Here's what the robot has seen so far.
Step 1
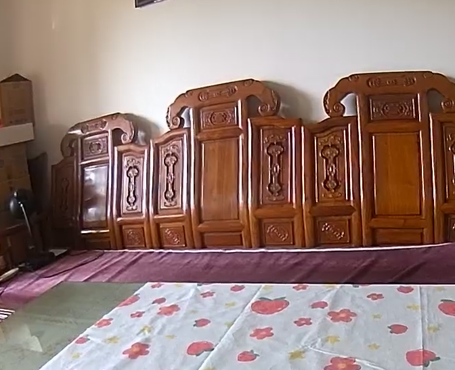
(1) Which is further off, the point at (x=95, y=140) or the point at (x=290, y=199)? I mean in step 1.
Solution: the point at (x=95, y=140)
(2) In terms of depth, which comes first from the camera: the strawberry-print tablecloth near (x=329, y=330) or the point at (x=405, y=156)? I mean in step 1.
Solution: the strawberry-print tablecloth near (x=329, y=330)
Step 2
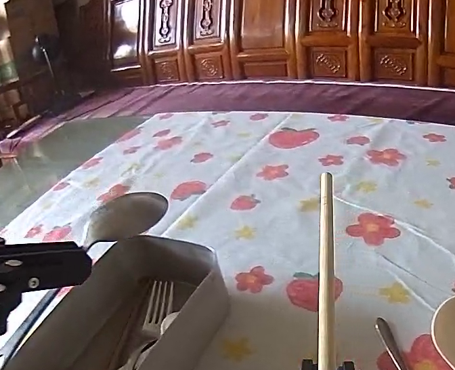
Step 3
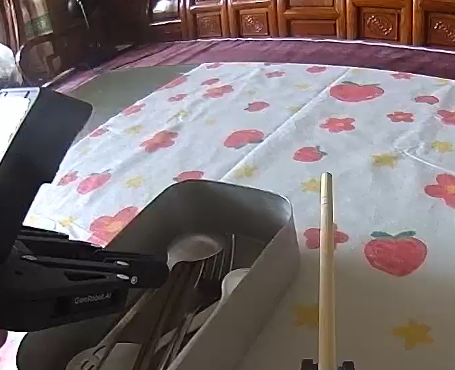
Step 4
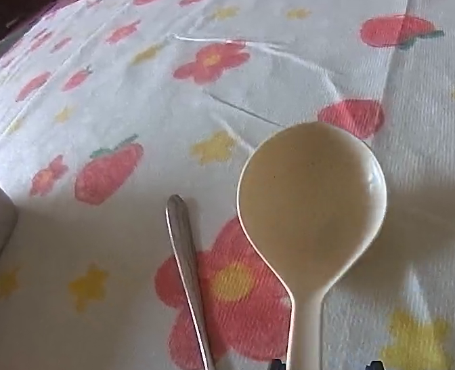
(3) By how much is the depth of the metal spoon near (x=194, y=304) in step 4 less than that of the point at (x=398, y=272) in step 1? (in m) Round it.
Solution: 1.0 m
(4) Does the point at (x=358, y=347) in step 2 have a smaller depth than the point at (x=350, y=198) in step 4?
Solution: no
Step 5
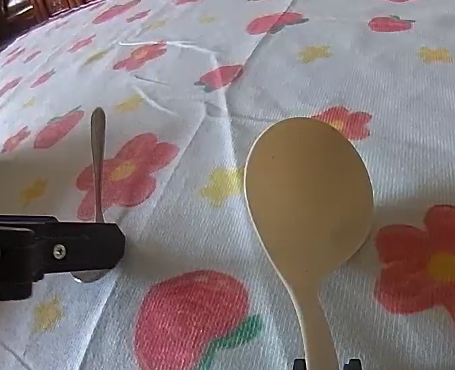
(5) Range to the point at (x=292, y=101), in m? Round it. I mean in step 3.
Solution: 0.6 m
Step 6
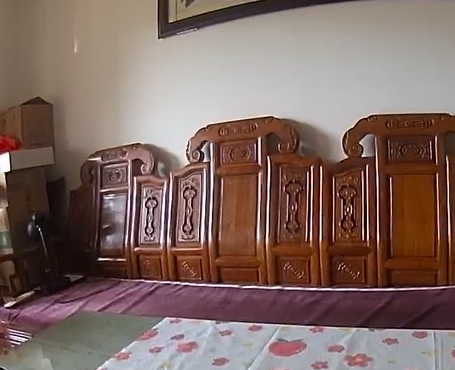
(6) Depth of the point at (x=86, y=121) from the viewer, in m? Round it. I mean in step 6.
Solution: 2.2 m
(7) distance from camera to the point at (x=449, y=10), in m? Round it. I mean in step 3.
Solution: 1.1 m
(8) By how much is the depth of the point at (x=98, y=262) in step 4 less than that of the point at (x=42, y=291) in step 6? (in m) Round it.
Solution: 1.7 m
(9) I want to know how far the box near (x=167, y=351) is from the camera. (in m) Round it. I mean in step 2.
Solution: 0.3 m
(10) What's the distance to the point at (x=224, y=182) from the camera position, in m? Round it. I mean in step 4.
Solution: 0.2 m
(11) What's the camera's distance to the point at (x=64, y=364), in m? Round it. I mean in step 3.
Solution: 0.3 m
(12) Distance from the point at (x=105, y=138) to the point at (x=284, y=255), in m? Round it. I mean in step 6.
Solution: 1.2 m
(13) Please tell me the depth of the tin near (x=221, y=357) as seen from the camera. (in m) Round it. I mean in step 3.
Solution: 0.2 m
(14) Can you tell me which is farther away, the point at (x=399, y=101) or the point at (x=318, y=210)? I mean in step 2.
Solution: the point at (x=399, y=101)
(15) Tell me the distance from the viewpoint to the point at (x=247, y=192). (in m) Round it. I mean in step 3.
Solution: 0.3 m
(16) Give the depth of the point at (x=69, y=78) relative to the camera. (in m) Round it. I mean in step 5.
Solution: 0.4 m
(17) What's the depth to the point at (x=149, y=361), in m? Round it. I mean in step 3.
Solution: 0.3 m
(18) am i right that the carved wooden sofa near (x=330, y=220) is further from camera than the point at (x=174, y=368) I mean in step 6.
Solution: yes
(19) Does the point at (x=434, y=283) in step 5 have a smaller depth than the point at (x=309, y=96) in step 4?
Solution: yes
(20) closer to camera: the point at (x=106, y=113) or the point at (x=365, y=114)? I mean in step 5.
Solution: the point at (x=365, y=114)
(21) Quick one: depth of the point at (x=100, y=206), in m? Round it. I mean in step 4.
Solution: 0.2 m
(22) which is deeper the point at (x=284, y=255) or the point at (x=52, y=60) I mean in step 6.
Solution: the point at (x=52, y=60)
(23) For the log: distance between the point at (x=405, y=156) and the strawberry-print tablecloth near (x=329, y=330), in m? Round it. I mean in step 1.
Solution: 0.9 m
